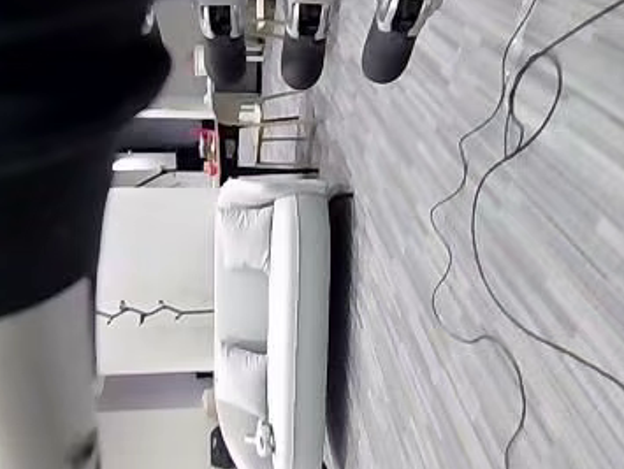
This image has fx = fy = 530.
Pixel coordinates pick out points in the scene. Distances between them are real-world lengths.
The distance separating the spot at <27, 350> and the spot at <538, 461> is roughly 1.40 metres.
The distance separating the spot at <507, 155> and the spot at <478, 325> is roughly 0.45 metres.
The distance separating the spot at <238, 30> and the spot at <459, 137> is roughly 1.43 metres.
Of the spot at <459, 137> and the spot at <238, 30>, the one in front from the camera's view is the spot at <238, 30>.
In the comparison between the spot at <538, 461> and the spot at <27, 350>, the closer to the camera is the spot at <27, 350>.
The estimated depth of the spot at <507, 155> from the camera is 1.31 metres.
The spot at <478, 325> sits 1.48 metres from the camera.
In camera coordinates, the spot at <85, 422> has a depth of 0.08 metres.
